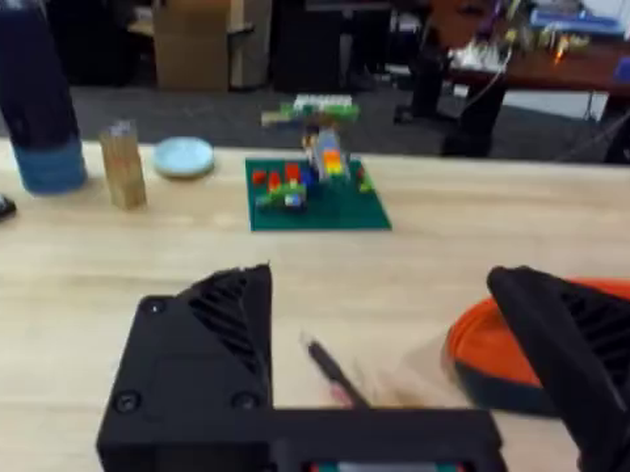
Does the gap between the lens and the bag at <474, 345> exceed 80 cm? No
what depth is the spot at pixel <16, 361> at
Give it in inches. 14.1
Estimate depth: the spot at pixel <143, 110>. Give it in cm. 287.6
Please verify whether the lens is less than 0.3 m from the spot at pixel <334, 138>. No
